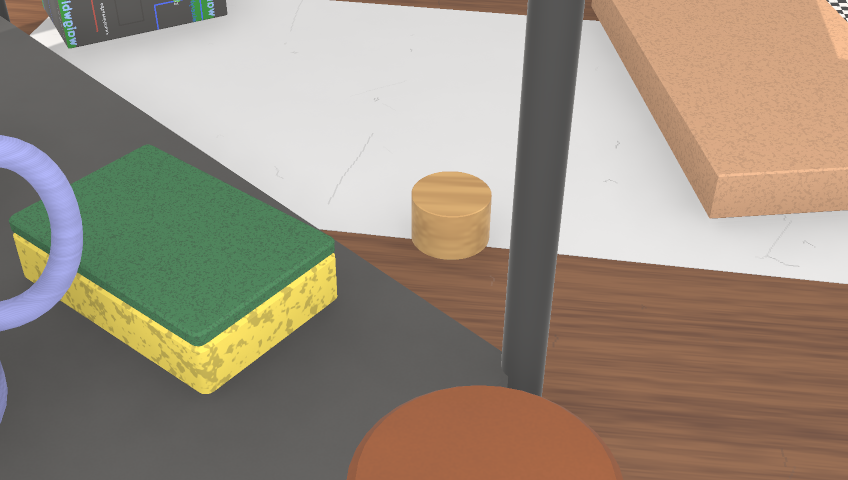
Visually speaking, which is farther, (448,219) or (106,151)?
(106,151)

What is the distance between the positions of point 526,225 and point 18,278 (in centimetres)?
20.5

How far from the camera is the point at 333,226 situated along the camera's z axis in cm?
46.0

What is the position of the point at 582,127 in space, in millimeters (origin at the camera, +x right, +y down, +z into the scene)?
(80, -56, 528)

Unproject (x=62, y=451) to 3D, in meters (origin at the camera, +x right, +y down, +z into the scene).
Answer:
(-0.115, 0.067, 0.335)

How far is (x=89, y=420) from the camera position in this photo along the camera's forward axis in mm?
346

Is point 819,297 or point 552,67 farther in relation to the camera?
point 819,297

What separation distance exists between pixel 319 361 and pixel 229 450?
0.048 m

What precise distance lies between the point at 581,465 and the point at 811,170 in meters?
0.291

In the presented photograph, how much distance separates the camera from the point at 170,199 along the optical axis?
396 millimetres

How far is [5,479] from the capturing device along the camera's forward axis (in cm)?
32.6

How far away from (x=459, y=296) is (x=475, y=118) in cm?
13.9

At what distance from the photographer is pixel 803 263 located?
0.442m

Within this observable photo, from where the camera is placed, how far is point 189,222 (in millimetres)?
385

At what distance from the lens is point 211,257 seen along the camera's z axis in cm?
36.9

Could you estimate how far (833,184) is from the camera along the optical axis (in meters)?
0.462

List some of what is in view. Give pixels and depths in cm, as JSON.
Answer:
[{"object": "sponge", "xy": [185, 265], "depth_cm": 36.5}]

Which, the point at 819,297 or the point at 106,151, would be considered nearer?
the point at 819,297
